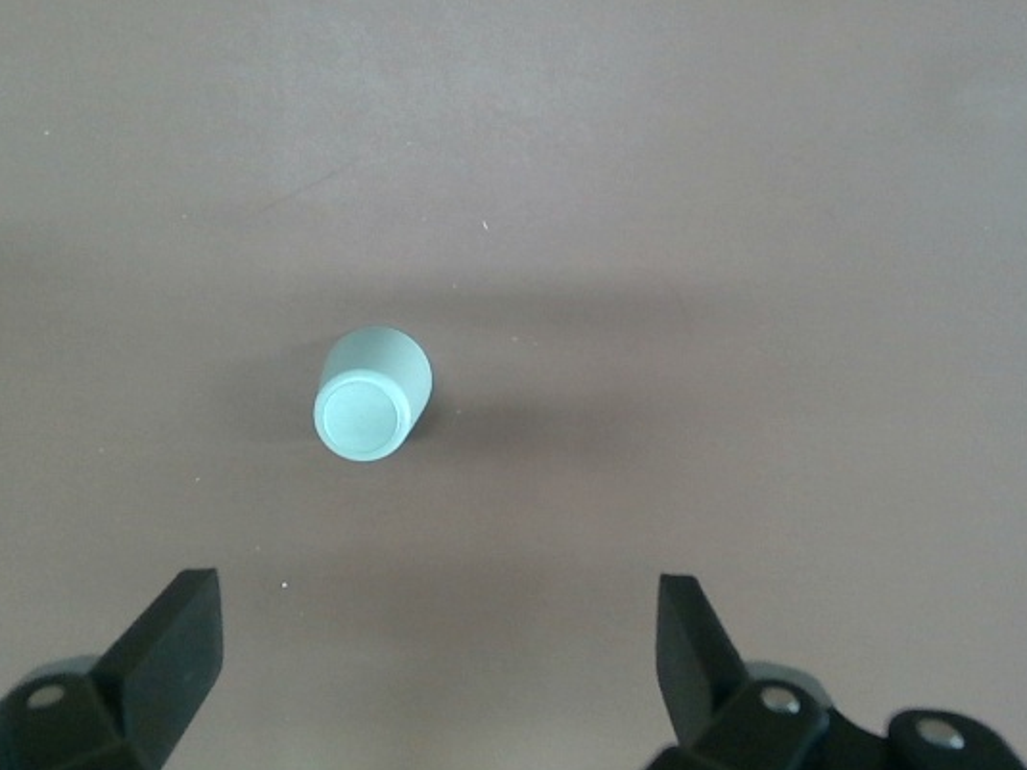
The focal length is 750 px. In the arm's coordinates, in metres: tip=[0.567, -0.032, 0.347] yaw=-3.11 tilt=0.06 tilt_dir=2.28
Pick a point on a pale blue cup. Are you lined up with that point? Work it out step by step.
Pale blue cup: pixel (373, 394)
Spot straight below the gripper: (456, 327)
Error right in the picture ≈ -0.048 m
Error up in the picture ≈ -0.024 m
Picture right, in the arm's axes = (cos(yaw), sin(yaw)) = (cos(-3.11), sin(-3.11)) = (-1.000, -0.032)
Picture up, in the arm's axes = (-sin(yaw), cos(yaw)) = (0.032, -1.000)
Move = error right × picture right + error up × picture up = -0.048 × (-1.000, -0.032) + (-0.024) × (0.032, -1.000) = (0.047, 0.026) m
Target = tip + move = (0.567, -0.032) + (0.047, 0.026) = (0.614, -0.006) m
Distance to move = √(0.047² + 0.026²) = 0.054 m
Lined up (within 0.02 m)? 0.054 ≥ 0.02, so no
